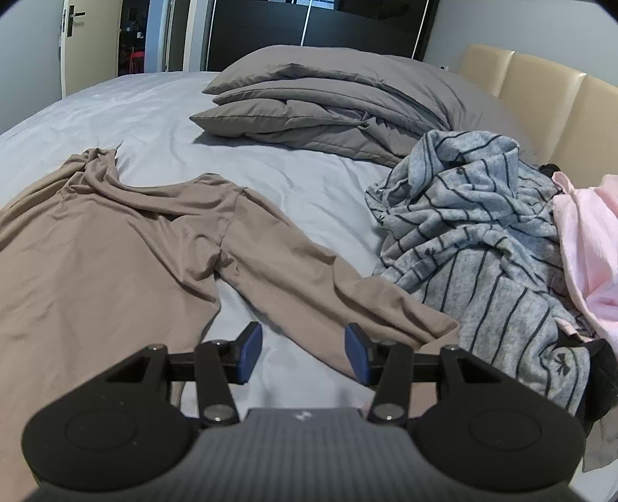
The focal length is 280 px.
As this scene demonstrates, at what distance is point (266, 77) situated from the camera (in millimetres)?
526

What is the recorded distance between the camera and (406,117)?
22.13 inches

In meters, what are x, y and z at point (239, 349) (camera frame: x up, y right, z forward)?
(-0.031, -0.023, 0.097)

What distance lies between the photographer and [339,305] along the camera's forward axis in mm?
252

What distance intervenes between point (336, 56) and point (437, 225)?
21.17 inches

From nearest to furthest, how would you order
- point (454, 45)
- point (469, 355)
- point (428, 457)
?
point (428, 457) → point (469, 355) → point (454, 45)

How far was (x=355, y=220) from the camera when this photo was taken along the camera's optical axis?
15.40 inches

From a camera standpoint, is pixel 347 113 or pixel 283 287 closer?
pixel 283 287

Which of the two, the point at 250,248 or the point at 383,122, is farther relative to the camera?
the point at 383,122

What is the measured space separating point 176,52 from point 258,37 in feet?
6.434

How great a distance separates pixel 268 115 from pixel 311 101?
0.099 m

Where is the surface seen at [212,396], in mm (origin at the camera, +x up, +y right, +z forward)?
(-33, -23, 63)

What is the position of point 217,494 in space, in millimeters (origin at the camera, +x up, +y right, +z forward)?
(-38, -14, 34)

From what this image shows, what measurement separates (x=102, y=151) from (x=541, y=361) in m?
0.610

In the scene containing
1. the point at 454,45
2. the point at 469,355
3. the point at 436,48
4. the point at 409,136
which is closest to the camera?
the point at 469,355

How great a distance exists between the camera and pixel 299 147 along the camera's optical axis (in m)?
0.548

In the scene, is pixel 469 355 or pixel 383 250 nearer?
pixel 469 355

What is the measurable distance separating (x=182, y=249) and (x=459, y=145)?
316mm

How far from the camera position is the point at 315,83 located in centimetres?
51.7

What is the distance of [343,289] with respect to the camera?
25.7cm

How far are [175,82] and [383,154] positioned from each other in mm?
928

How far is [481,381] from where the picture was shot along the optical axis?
6.9 cm

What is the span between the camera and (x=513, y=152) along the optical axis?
0.240 metres
